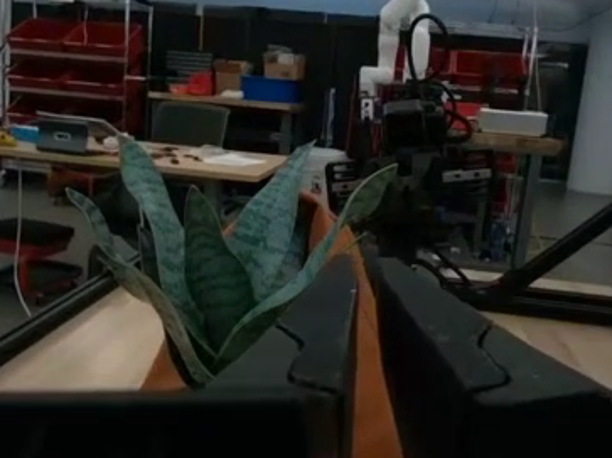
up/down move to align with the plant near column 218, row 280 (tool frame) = 0.09 m down
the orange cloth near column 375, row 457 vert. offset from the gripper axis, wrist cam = 0.20 m down
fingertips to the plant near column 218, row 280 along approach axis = 0.17 m
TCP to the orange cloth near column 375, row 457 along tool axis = 0.15 m
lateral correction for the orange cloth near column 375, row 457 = right
